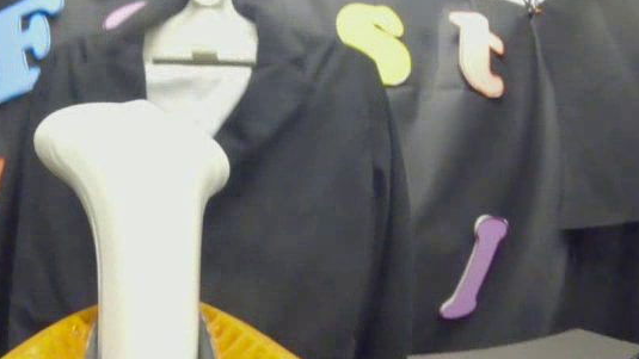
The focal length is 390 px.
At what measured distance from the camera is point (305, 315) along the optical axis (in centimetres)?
35.3

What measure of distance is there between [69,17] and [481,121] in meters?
1.157

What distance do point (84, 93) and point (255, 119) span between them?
0.177 metres

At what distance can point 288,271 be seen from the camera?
1.180ft

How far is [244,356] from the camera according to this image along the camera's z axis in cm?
10.6

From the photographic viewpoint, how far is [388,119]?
43.4 centimetres

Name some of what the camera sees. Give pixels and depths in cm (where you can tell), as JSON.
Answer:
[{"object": "pale plastic hanger", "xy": [204, 36]}, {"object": "dark cloth jacket", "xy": [323, 222], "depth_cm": 37.8}, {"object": "smooth cream plastic garment steamer", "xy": [145, 293], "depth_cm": 10.4}]

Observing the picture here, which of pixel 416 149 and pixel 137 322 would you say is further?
pixel 416 149

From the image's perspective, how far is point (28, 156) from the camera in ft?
1.061

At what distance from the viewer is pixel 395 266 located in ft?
1.346

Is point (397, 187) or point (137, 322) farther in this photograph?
point (397, 187)

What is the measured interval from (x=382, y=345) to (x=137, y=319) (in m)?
0.375

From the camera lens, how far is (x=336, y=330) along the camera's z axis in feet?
1.190

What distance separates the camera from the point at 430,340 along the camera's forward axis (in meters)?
0.960

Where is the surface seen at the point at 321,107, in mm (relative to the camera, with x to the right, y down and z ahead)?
(5, -83, 396)

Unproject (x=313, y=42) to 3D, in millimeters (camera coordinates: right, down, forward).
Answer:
(3, -181, 430)

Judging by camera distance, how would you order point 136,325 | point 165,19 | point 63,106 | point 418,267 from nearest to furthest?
1. point 136,325
2. point 63,106
3. point 165,19
4. point 418,267

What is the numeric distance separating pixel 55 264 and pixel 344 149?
319 mm
